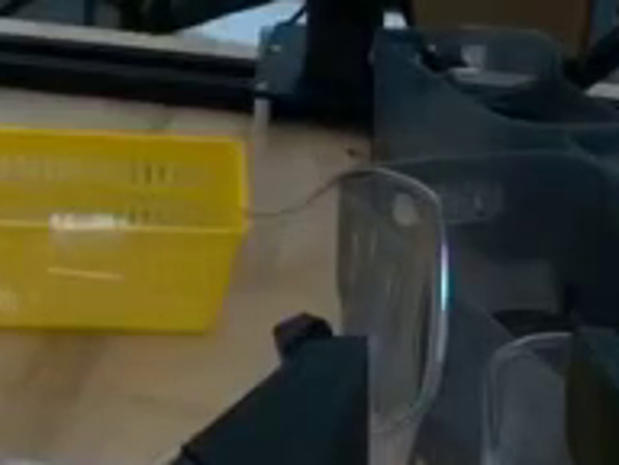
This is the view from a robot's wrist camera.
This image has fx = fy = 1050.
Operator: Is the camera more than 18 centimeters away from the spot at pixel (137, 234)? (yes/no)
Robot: yes
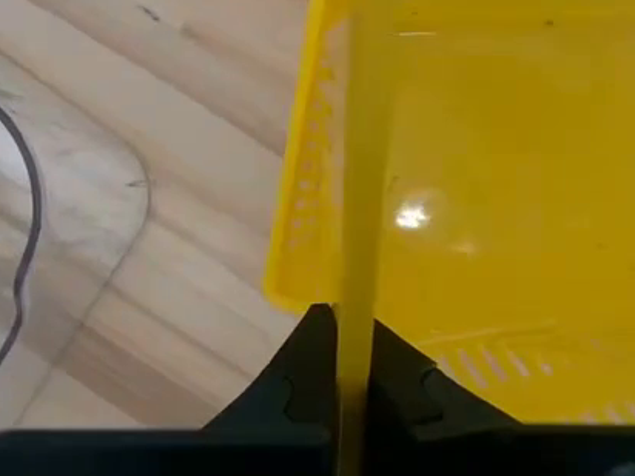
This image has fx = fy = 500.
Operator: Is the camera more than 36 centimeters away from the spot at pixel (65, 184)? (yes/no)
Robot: no
